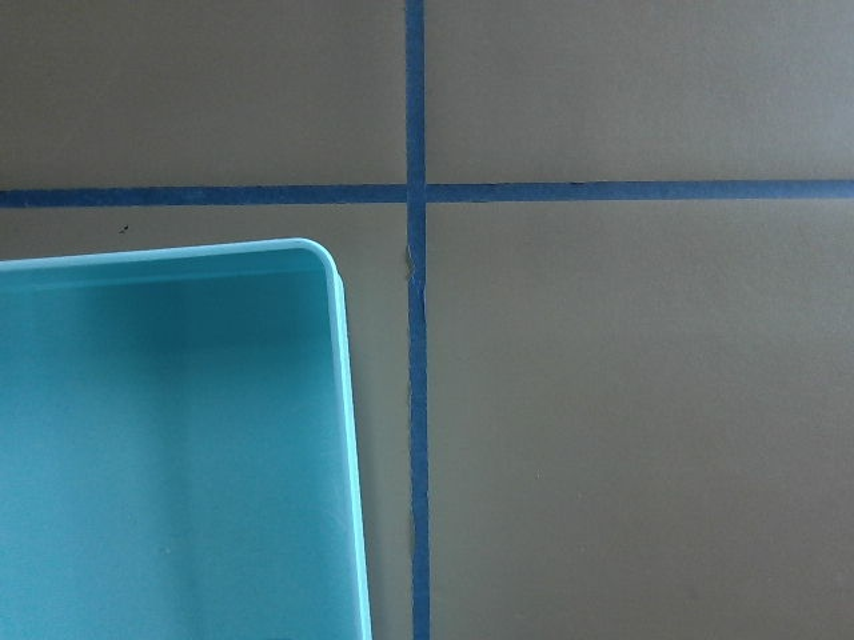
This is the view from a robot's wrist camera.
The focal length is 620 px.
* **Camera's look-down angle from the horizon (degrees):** 85 deg
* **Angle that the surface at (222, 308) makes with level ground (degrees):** 0 deg
